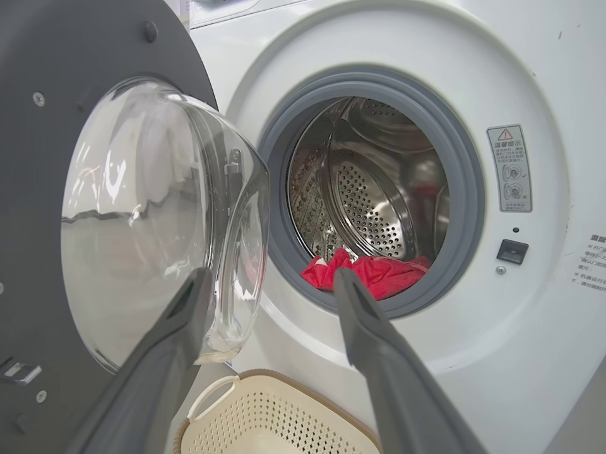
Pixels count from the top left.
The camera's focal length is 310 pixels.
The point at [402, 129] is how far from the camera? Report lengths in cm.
Roughly 71.4 centimetres
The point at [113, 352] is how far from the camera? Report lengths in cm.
Roughly 21.7 centimetres
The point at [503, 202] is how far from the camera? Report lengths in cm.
Roughly 33.1 centimetres
